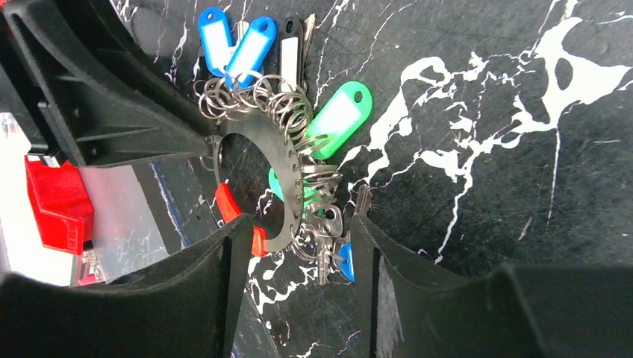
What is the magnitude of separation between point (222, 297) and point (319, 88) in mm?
124

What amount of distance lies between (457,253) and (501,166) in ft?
0.136

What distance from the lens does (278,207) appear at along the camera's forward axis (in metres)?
0.220

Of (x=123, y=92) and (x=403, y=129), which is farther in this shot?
(x=123, y=92)

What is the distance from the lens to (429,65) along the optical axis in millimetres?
136

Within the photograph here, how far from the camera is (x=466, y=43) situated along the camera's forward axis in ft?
0.407

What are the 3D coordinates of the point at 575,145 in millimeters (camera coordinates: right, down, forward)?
(85, -12, 106)

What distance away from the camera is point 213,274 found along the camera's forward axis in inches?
3.43

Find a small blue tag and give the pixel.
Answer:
[345, 262]

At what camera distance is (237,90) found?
0.207 meters

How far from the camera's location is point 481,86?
0.123 meters

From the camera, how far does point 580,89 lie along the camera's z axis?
0.103m

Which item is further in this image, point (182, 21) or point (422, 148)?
point (182, 21)

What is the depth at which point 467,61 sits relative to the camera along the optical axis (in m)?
0.125

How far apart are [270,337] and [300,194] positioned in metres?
0.137

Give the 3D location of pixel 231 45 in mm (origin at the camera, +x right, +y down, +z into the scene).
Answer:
(-59, -94, 221)

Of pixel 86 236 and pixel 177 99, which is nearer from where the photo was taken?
pixel 177 99
